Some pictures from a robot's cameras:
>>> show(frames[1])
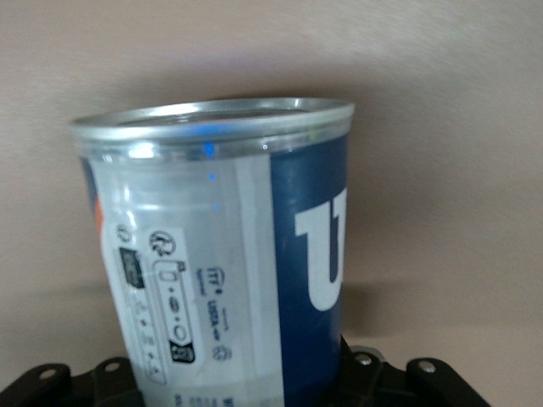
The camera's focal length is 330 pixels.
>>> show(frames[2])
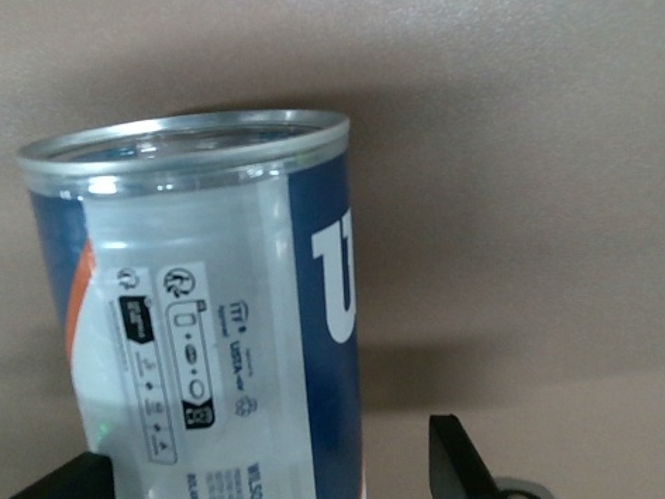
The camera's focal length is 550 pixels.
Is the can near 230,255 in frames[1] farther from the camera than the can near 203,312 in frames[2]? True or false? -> false
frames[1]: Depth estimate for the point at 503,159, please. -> 12.5cm
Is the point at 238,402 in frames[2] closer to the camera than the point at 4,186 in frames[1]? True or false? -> true
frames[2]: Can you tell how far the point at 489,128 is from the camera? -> 16.2cm
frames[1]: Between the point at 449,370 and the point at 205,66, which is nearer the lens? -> the point at 449,370
